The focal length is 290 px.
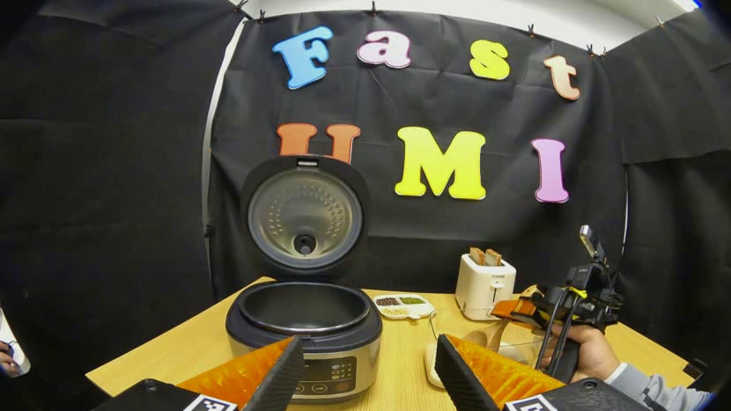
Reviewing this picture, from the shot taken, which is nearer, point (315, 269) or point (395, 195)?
point (315, 269)

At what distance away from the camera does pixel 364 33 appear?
1.00 meters

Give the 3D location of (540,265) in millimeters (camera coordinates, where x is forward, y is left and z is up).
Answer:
(889, -656, -249)

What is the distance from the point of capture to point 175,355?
338mm

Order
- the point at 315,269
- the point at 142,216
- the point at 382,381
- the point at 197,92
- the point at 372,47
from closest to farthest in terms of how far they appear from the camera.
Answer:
the point at 382,381 < the point at 315,269 < the point at 142,216 < the point at 197,92 < the point at 372,47

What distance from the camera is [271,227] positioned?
46.0cm

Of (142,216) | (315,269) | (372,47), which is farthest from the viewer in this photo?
(372,47)

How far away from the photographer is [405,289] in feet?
3.12

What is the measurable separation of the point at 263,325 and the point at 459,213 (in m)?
0.81

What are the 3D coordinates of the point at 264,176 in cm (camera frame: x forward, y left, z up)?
(42.0, 15.8, 5.3)

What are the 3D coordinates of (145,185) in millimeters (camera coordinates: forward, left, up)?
(716, 724, 88)

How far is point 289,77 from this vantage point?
101.7 centimetres

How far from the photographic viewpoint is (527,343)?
1.457 feet

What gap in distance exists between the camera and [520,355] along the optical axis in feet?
1.30

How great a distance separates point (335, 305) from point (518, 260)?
0.76 metres

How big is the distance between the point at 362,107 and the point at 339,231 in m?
0.70

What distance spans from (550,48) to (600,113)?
0.42 metres

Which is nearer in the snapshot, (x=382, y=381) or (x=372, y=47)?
(x=382, y=381)

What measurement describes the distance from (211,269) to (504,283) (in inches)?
40.95

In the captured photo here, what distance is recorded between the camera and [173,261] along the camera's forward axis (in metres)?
0.82

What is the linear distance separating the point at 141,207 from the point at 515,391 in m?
1.01

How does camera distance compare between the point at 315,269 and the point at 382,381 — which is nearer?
the point at 382,381

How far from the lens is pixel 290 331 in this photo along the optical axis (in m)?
0.29
